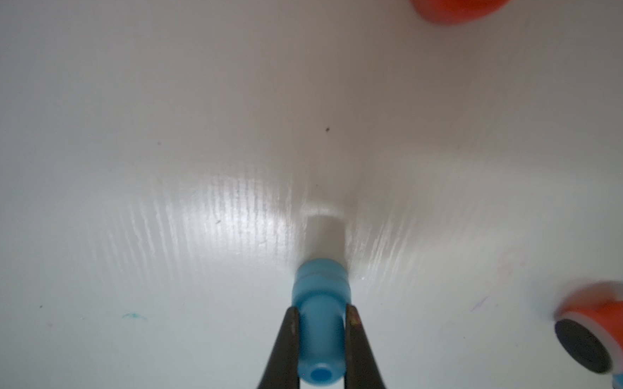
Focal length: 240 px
1. Can you tell me which is farther away, the surface at [284, 303] or the surface at [112, 65]? Reply in plain English.
The surface at [284, 303].
2. whats closer to the camera the surface at [472, 268] or the surface at [63, 152]
Reply in plain English.
The nearer one is the surface at [63, 152].
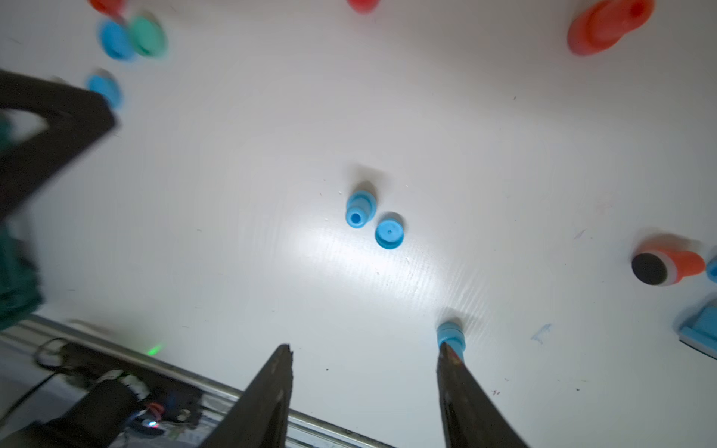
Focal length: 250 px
3. Can you tell me which is farther away, the surface at [217, 259] or the surface at [180, 120]? Reply in plain English.
The surface at [217, 259].
4. whats closer to the camera the surface at [382, 134] or the surface at [610, 404]
Reply in plain English.
The nearer one is the surface at [382, 134].
